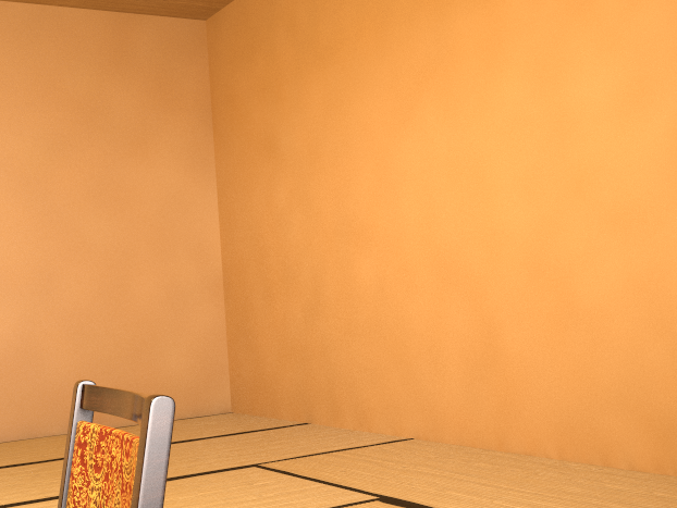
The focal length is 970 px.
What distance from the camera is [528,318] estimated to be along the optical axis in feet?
12.2

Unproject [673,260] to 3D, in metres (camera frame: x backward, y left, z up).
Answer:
(-3.14, -1.08, -0.02)

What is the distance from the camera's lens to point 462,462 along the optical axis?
368 cm

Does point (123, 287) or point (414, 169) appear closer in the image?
point (414, 169)

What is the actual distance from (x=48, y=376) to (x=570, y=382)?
317 centimetres

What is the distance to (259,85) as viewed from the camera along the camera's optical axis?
219 inches

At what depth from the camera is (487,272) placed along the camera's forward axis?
3.92 meters

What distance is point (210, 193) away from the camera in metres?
6.09

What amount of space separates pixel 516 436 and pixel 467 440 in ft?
1.01

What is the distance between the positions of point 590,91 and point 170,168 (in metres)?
3.19

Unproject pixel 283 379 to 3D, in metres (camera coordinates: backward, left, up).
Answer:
(-5.45, 0.31, -0.71)

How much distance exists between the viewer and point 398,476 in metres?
3.48

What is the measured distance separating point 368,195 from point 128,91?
78.8 inches

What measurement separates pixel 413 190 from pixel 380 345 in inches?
30.6

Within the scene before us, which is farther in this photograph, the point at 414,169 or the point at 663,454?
the point at 414,169

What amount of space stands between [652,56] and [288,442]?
2.42 m

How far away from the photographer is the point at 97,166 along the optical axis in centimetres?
572

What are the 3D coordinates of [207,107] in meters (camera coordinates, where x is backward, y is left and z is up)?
(-6.13, 0.83, 0.93)

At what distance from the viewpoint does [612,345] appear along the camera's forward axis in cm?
337

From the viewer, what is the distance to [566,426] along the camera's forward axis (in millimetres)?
3572

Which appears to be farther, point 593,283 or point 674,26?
point 593,283

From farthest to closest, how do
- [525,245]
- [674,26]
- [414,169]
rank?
[414,169] > [525,245] > [674,26]

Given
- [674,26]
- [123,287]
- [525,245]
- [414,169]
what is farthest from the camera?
[123,287]
